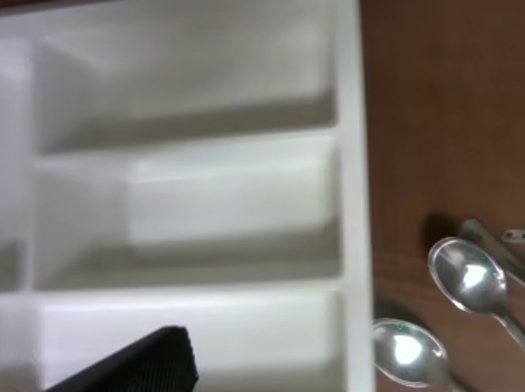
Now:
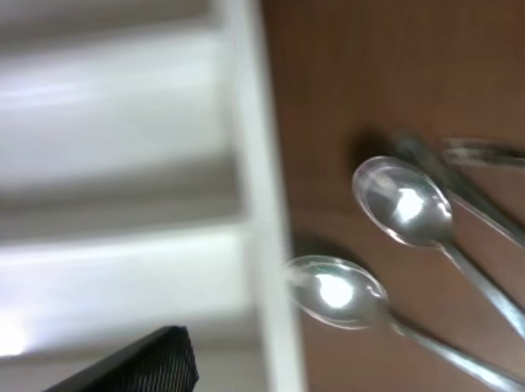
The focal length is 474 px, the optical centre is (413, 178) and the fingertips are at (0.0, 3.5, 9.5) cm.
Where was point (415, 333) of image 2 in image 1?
out of view
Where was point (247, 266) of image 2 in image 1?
[336, 322]
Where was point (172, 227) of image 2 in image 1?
[276, 284]
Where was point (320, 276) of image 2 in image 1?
[395, 337]
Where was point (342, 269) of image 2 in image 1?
[412, 332]
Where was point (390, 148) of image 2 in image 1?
[458, 230]
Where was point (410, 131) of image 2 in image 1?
[475, 217]
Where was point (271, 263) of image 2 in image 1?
[356, 319]
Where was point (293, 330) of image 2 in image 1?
[371, 381]
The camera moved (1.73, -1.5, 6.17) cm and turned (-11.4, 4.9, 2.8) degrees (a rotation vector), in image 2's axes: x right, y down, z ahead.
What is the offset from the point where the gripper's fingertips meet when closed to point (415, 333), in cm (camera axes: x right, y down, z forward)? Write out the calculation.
Same point in image 1: out of view, so can't triangulate
Depth ~ 30.3 cm
Right of the camera = (x - centre x) * depth / focal length = (415 - 413) * 30.3 / 474 = 0.1 cm
Down from the camera = (y - centre y) * depth / focal length = (333 - 178) * 30.3 / 474 = 9.9 cm
Offset = (right, down, depth) - fingertips = (0.1, 9.9, 30.3) - (0.0, 3.5, 9.5) = (0.1, 6.4, 20.8) cm
Would closing now pinch that exact spot? no
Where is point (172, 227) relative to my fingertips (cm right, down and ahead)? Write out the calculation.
Same point in image 1: (276, 284)
Lens distortion: small
With the camera's turn undone = (276, 284) rotated by (11.4, -4.9, -2.8) degrees = (238, 197)
Parallax in x = 238 - 172 = 66 px
Pixels from centre = 238 - 413 = -175 px
Depth = (focal length * move right - pixels from centre * move ahead) / parallax = (474 * 1.73 - (-175) * 6.17) / 66 = (820.02 - (-1079.75)) / 66 = 1899.77 / 66 = 28.8 cm
Right of the camera ~ -14.8 cm
Down from the camera ~ 3.0 cm
Offset = (right, down, depth) - fingertips = (-14.8, 3.0, 28.8) - (0.0, 3.5, 9.5) = (-14.8, -0.5, 19.3) cm
Would closing now pinch that exact spot? no
